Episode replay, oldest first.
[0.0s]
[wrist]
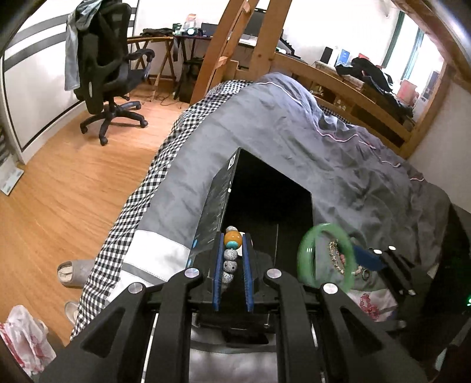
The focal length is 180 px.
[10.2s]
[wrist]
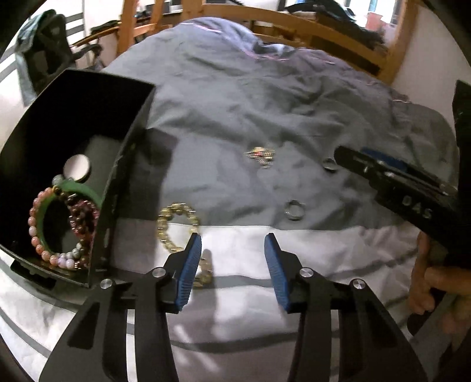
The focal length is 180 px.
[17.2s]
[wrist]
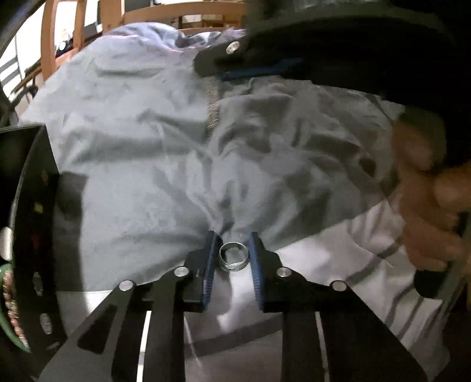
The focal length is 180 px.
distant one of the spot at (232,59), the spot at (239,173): spot at (239,173)
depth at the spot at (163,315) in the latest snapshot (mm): 51
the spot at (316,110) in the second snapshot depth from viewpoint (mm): 266
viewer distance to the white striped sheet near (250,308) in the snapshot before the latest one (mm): 108
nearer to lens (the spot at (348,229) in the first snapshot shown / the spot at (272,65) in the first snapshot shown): spot at (348,229) in the first snapshot shown
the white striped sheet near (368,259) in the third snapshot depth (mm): 115
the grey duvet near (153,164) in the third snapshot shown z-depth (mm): 135
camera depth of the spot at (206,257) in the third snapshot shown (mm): 90
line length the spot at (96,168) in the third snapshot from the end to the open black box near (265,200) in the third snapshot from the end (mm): 1130
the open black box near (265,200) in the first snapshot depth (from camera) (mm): 238
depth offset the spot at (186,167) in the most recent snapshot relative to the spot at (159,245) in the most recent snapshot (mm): 38
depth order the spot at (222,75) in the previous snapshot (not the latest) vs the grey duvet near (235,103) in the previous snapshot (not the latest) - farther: spot at (222,75) in the previous snapshot (not the latest)
